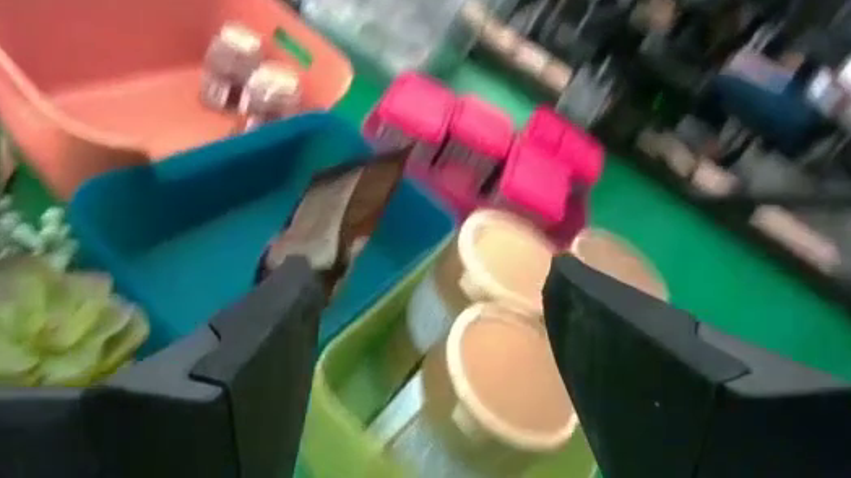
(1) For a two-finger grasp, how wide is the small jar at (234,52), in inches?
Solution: 1.5 inches
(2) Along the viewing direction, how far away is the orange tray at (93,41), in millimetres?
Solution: 375 millimetres
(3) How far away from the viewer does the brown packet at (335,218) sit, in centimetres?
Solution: 25.4 centimetres
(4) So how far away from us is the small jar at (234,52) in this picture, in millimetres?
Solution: 404 millimetres
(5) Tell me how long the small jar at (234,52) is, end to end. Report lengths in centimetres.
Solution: 6.8 centimetres
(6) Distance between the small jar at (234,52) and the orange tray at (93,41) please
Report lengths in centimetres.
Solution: 9.8 centimetres
